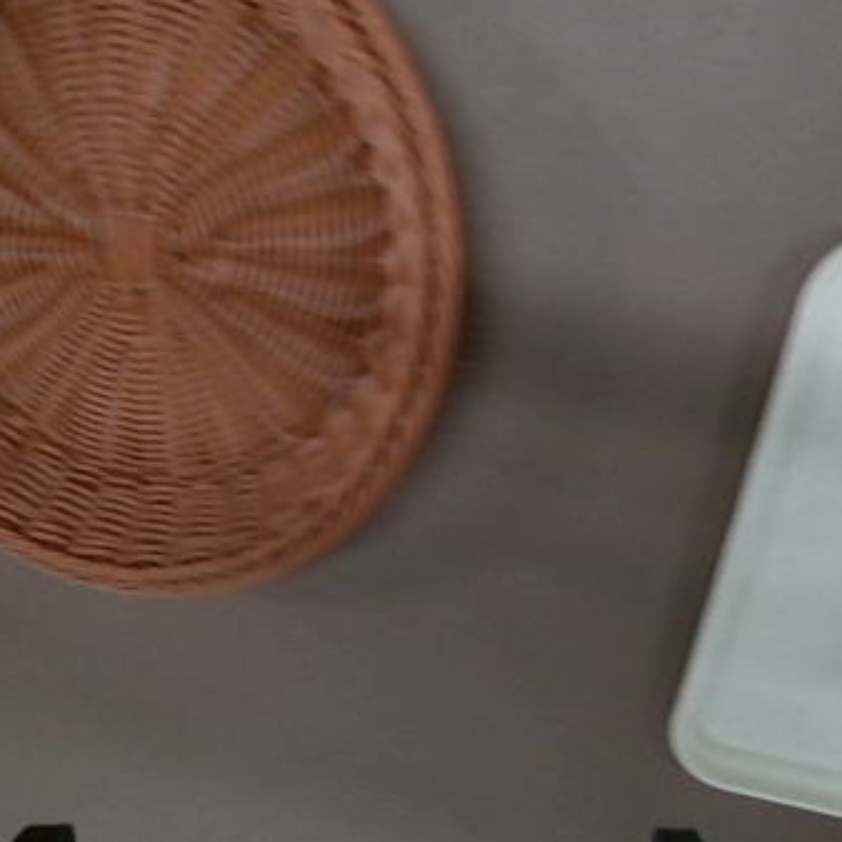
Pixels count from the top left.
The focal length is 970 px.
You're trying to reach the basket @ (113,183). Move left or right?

Left.

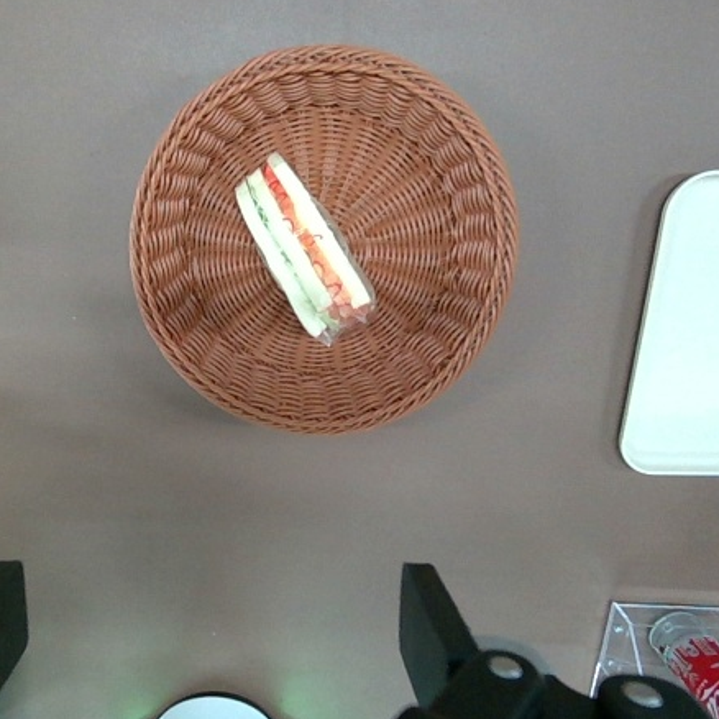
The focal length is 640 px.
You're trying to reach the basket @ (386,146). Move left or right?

Right.

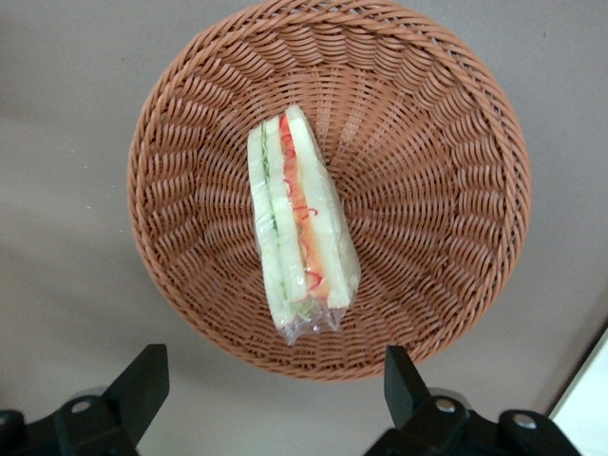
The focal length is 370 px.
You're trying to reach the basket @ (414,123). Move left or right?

Right.

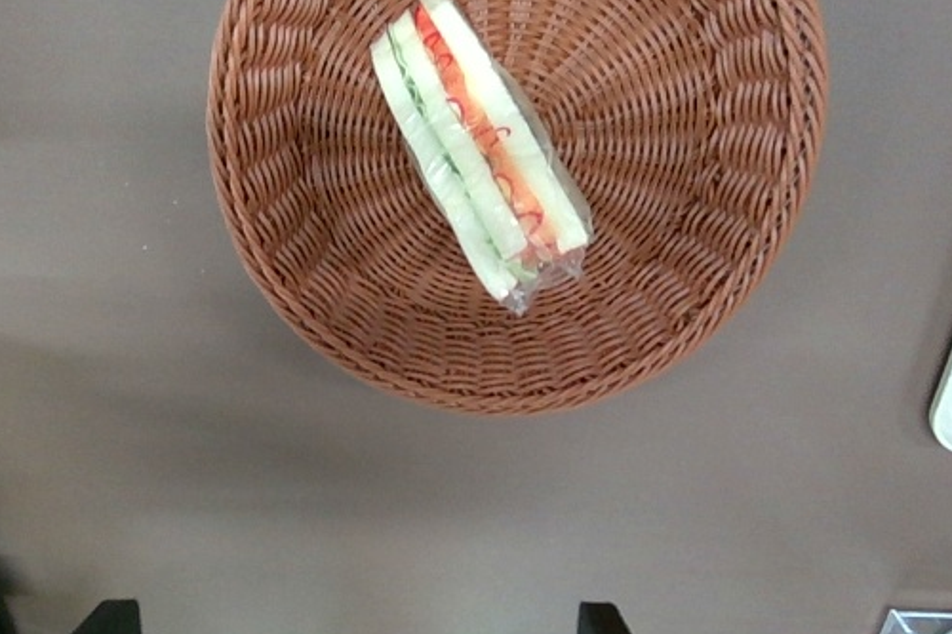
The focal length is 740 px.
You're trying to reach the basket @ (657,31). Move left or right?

Right.

